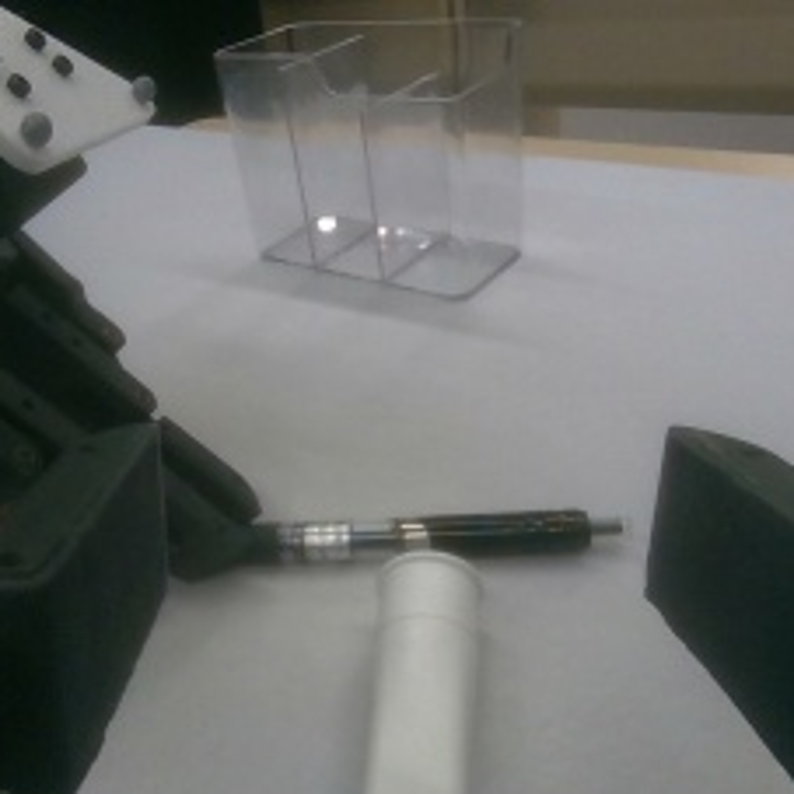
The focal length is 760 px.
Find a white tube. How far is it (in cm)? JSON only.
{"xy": [428, 582], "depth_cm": 17.8}
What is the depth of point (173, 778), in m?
0.175
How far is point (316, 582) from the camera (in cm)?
21.7
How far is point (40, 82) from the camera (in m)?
0.161
